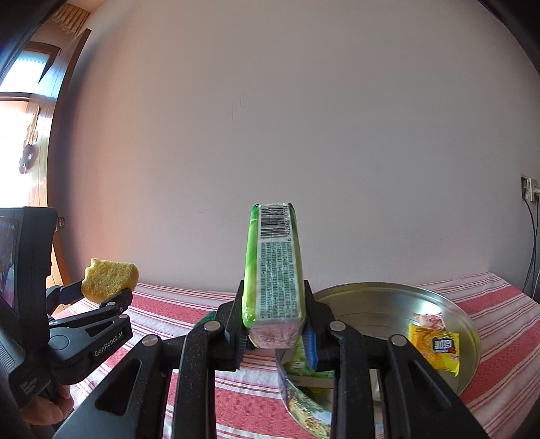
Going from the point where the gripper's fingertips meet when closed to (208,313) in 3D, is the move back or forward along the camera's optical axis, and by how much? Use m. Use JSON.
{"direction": "forward", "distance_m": 0.227}

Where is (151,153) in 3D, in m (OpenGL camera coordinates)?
(-0.288, 0.190, -0.419)

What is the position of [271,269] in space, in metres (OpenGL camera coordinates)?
(0.001, -0.017, -0.095)

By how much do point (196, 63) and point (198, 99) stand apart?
4.05 inches

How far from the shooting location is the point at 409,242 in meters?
0.349

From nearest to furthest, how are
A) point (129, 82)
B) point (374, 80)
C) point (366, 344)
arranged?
point (366, 344)
point (374, 80)
point (129, 82)

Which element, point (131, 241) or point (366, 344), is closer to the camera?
point (366, 344)

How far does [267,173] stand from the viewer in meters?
0.379

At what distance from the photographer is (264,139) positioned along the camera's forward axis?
367 mm

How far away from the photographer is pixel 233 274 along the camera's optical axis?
43.3 centimetres

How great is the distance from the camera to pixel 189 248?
443mm

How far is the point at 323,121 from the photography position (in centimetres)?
33.7

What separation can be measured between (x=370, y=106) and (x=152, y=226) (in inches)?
21.59

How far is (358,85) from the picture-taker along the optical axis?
302 mm

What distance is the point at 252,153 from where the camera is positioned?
377mm

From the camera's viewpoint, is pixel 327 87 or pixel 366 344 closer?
pixel 366 344

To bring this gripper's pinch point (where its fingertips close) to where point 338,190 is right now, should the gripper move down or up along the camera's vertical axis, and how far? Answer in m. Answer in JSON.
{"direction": "up", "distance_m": 0.112}

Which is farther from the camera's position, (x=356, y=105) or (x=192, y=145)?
(x=192, y=145)

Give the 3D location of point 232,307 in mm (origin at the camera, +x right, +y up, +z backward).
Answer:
(-18, -36, -96)

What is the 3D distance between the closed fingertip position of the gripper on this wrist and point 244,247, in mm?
292

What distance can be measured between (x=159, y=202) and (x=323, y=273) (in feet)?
1.301

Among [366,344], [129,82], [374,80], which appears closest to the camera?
[366,344]

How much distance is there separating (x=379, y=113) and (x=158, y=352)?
44.4 centimetres

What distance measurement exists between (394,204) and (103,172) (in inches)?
29.85

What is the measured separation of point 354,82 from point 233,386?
0.521 meters

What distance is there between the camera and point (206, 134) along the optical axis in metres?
0.385

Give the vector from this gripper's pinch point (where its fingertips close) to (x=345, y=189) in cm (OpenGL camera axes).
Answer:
(13.5, 11.4, -22.8)
